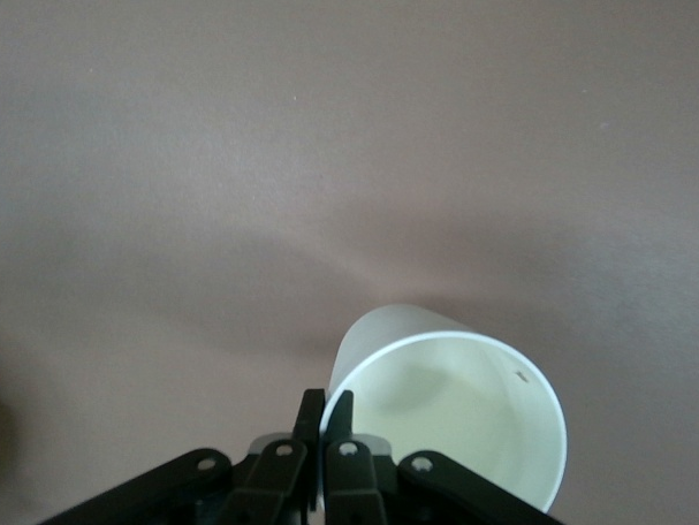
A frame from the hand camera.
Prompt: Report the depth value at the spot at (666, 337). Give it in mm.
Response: 262 mm

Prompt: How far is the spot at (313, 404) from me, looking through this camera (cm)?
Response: 15 cm

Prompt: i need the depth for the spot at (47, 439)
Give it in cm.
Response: 29 cm

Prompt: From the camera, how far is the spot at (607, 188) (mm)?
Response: 255 mm

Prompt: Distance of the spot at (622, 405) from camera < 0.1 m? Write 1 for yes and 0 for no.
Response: 0

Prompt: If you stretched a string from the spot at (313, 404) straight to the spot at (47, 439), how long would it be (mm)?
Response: 246 mm

